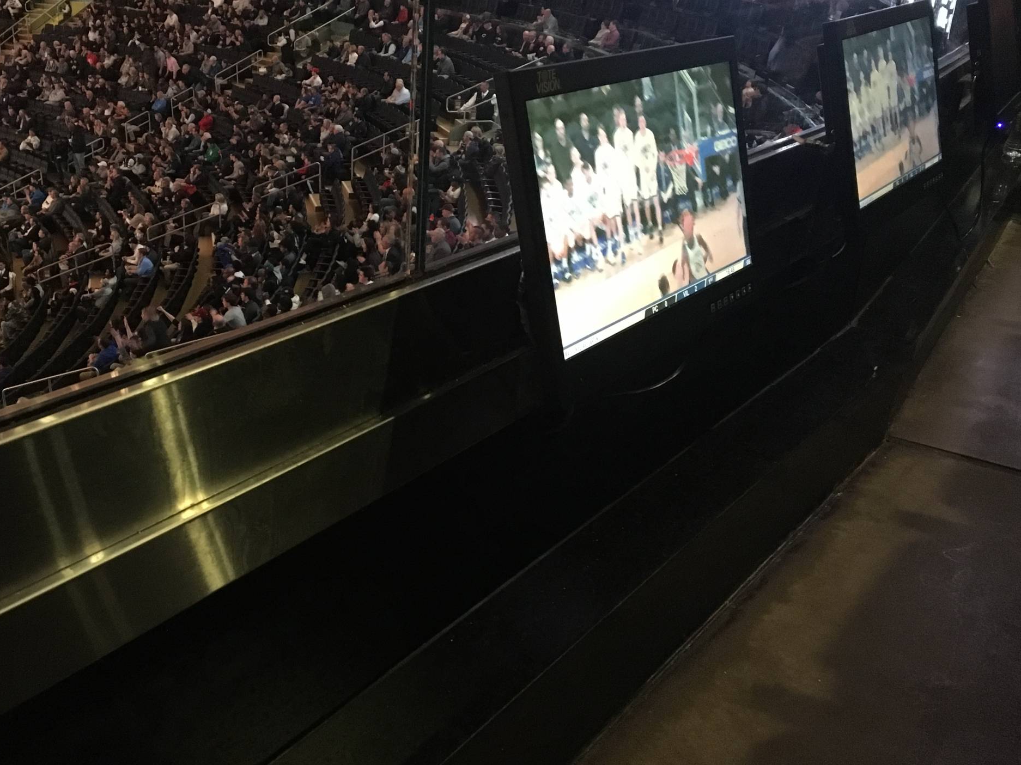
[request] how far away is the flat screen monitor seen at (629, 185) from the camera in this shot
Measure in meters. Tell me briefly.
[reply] Looks like 1.3 meters.
